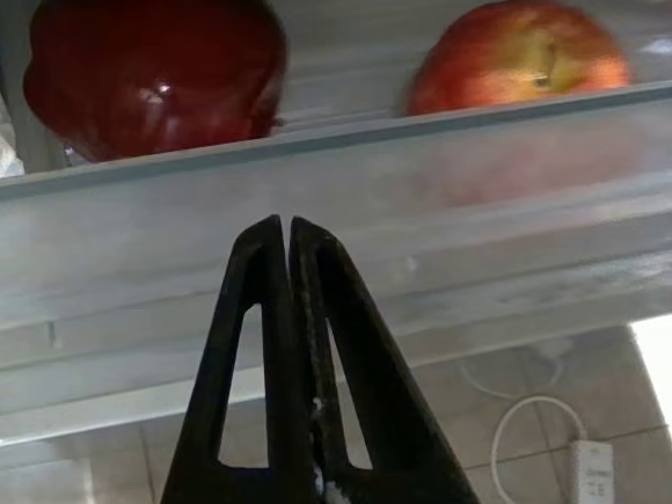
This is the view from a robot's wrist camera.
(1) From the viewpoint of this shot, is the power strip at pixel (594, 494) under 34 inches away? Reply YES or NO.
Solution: NO
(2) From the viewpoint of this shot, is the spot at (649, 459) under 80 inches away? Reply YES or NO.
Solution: YES
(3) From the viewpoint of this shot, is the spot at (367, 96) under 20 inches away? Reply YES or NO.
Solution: YES
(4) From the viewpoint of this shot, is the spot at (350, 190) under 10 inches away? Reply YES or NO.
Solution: YES
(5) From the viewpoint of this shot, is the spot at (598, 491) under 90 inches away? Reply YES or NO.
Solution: YES
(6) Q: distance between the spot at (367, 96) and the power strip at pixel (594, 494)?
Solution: 102.4 centimetres
